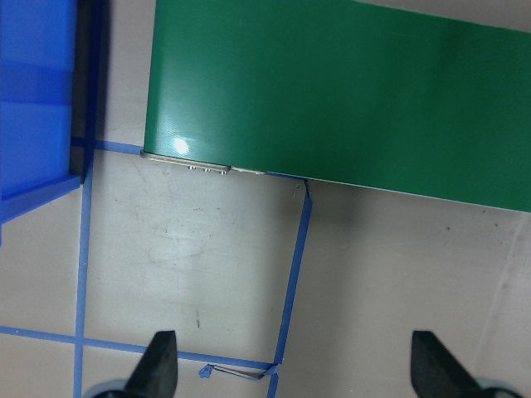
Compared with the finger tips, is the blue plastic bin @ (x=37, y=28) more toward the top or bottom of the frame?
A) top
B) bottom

A)

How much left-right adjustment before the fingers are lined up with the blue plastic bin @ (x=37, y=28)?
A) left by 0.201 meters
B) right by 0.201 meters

A)

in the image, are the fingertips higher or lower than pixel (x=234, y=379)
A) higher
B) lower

A)

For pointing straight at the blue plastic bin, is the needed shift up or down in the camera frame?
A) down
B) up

B)

